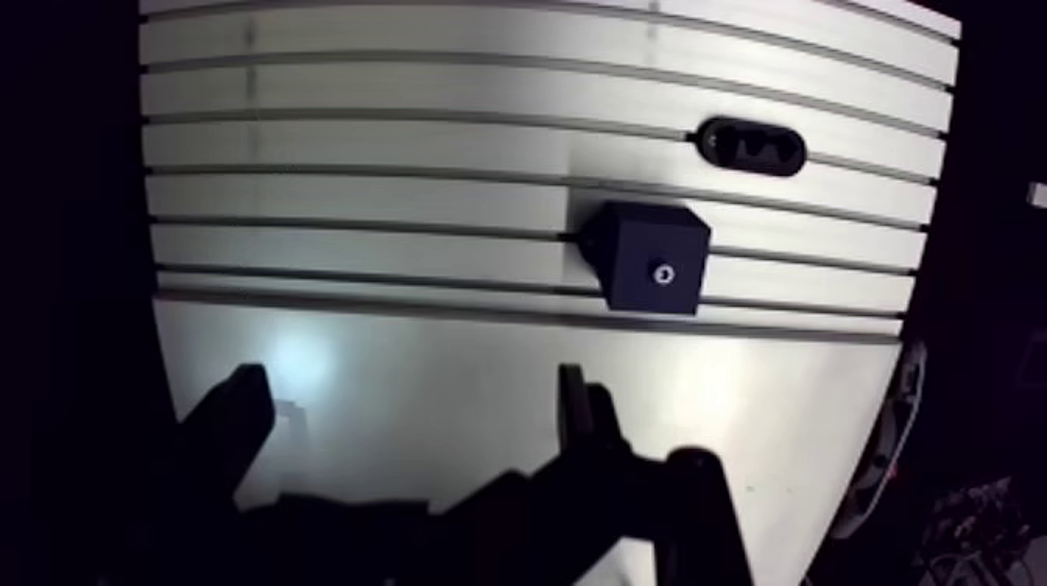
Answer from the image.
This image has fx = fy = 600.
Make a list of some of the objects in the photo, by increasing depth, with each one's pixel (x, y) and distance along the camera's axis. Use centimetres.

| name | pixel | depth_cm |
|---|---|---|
| black box | [644, 257] | 45.5 |
| black oval plastic part | [731, 144] | 47.5 |

